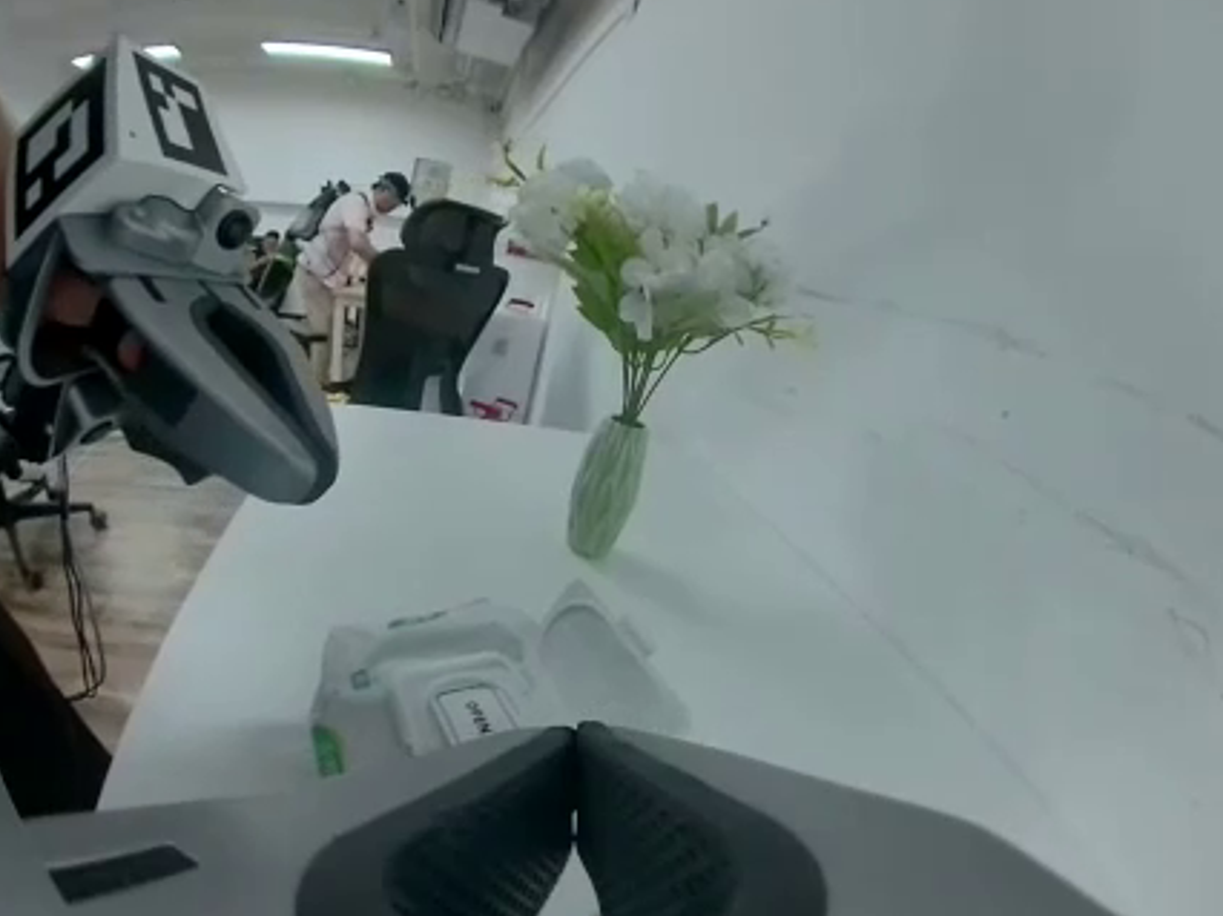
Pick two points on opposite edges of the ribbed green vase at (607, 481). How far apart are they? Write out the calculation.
Actual span ≈ 12.7 cm
Edge pixels: (584, 554), (627, 423)
Span in pixels = √((627 − 584)² + (554 − 423)²) = 138 px
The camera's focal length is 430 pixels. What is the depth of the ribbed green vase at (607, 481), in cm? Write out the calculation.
Distance from the camera = focal length × actual span / span in pixels = 430 × 12.7 / 138 = 39.6 cm
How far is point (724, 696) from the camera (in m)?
0.292
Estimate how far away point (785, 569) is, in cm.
48.3
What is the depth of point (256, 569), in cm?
28.2
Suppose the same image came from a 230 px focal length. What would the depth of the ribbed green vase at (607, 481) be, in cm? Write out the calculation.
Distance from the camera = focal length × actual span / span in pixels = 230 × 12.7 / 138 = 21.2 cm
